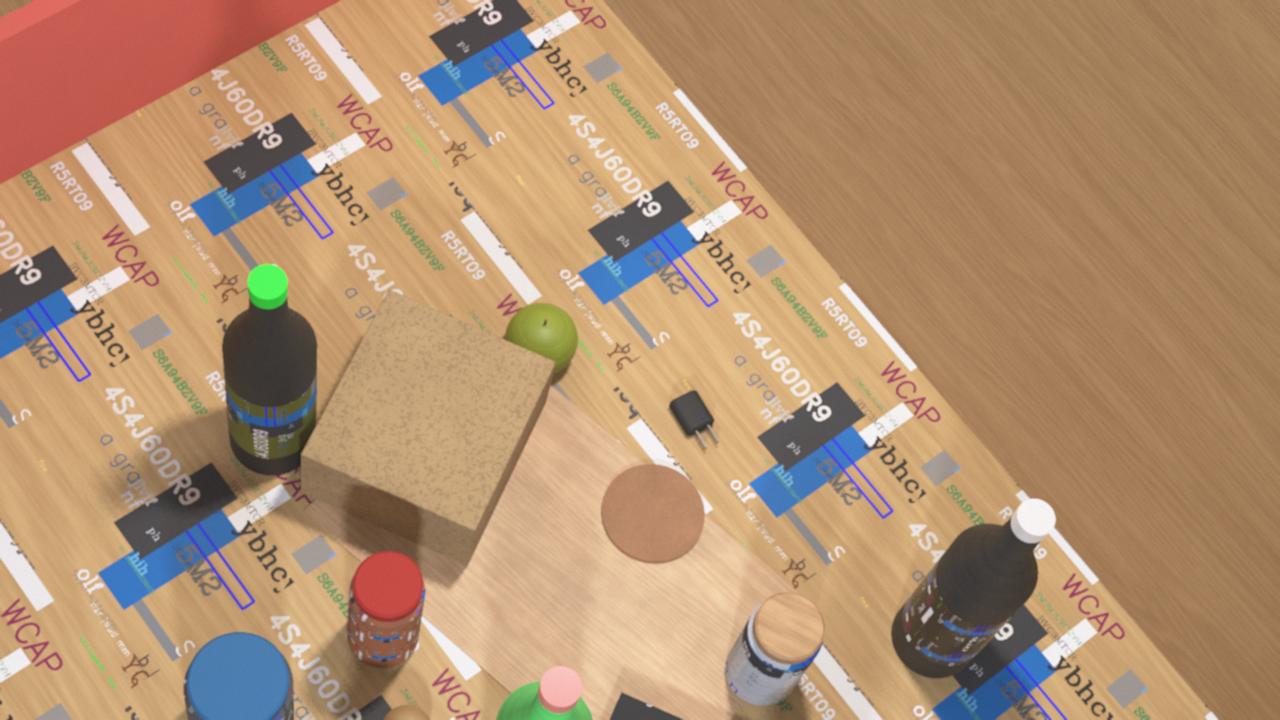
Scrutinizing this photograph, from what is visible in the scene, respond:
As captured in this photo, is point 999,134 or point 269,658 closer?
point 269,658

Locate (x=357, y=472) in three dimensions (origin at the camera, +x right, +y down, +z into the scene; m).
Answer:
(-0.237, 0.094, 1.800)

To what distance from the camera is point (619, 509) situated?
191.1 centimetres

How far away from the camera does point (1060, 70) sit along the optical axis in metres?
3.284

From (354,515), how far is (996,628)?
56.1 centimetres

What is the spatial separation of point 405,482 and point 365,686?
0.178 m

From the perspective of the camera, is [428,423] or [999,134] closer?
[428,423]

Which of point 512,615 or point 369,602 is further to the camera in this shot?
point 512,615

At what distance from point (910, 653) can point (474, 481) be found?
0.410m

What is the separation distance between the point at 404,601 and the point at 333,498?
18.4 cm

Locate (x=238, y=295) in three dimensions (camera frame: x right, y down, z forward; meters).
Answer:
(-0.366, -0.059, 1.952)

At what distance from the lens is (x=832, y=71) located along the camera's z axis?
322.4cm

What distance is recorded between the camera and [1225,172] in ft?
10.654

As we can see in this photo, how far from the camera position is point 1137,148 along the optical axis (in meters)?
3.243

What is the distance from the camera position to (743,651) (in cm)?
178.6

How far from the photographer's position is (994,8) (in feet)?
10.880

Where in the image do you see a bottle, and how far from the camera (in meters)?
[971,592], 1.718 meters

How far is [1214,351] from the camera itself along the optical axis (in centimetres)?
311.1
